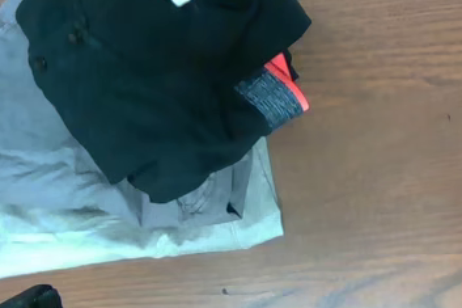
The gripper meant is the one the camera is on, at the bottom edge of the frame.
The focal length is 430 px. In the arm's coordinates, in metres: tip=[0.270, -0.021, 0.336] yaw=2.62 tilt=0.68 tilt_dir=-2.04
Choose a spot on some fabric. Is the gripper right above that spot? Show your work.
Fabric: at (140, 62)
Spot straight below the gripper: (277, 265)
Offset right in the picture ≈ -0.107 m
Offset up in the picture ≈ 0.160 m
Picture right, in the arm's axes = (cos(yaw), sin(yaw)) = (cos(2.62), sin(2.62)) = (-0.867, 0.498)
Picture up, in the arm's axes = (-sin(yaw), cos(yaw)) = (-0.498, -0.867)
Move = offset right · picture right + offset up · picture up = -0.107 · (-0.867, 0.498) + 0.160 · (-0.498, -0.867) = (0.013, -0.192) m
Target = tip + move = (0.270, -0.021) + (0.013, -0.192) = (0.283, -0.213) m
Length of the move = √(0.013² + (-0.192)²) = 0.192 m
Lined up (within 0.02 m)? 0.192 ≥ 0.02, so no
